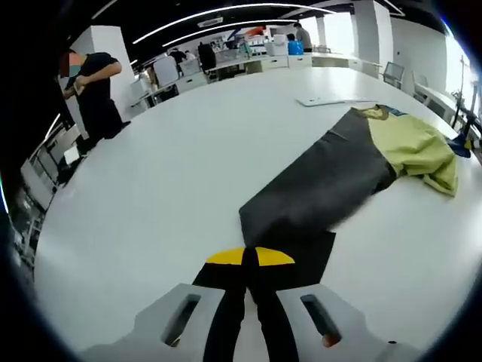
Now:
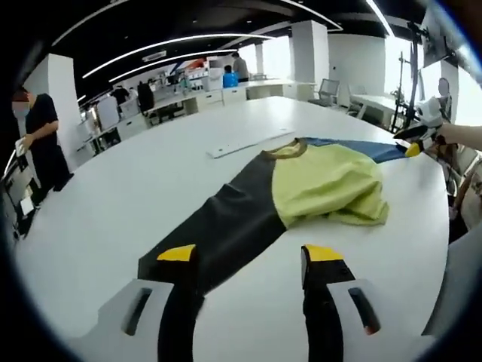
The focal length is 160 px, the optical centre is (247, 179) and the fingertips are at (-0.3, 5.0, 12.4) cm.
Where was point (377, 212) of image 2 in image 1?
[454, 183]
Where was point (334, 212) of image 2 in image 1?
[426, 175]
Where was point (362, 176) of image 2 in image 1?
[445, 145]
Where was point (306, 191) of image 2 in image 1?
[402, 147]
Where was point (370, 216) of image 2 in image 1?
[450, 185]
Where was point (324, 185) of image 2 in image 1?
[419, 143]
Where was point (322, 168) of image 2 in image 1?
[409, 131]
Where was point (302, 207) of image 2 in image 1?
[406, 158]
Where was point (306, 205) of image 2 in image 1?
[408, 157]
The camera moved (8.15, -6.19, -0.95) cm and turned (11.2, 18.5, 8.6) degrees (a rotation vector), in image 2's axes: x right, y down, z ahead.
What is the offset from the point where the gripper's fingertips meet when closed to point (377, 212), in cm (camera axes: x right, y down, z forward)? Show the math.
Same point in image 1: (454, 183)
Lens distortion: too large to triangulate
Depth by eye: about 18.4 cm
Right of the camera: about 20.2 cm
Down from the camera: about 5.1 cm
Offset = (right, down, depth) - fingertips = (20.2, 5.1, 18.4) - (-0.3, 5.0, 12.4) = (20.5, 0.1, 6.0) cm
If I closed now, would that point be between the fingertips? no
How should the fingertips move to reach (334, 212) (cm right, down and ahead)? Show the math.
Same point in image 1: (426, 175)
Lens distortion: too large to triangulate
Depth by eye: about 21.7 cm
Right of the camera: about 13.3 cm
Down from the camera: about 5.1 cm
Offset = (right, down, depth) - fingertips = (13.3, 5.1, 21.7) - (-0.3, 5.0, 12.4) = (13.6, 0.1, 9.3) cm
If I closed now, would that point be between the fingertips? no
